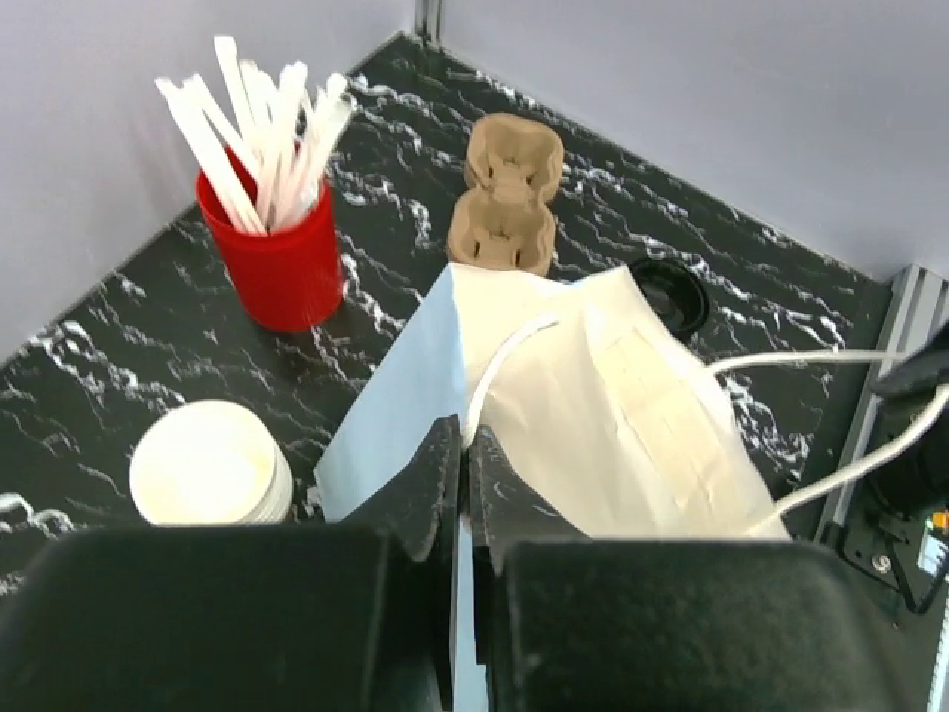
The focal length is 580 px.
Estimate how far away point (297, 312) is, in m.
0.562
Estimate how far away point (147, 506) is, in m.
0.353
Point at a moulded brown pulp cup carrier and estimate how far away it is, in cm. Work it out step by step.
Pixel: (493, 233)
Endpoints: (451, 221), (552, 243)
Apparent size = √((552 − 451)² + (243 − 221)²) = 103 px
Actual size ≈ 10.6 cm
Depth = focal length × actual size / apparent size = 580 × 10.6 / 103 = 59.7 cm
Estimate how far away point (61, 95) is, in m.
0.449
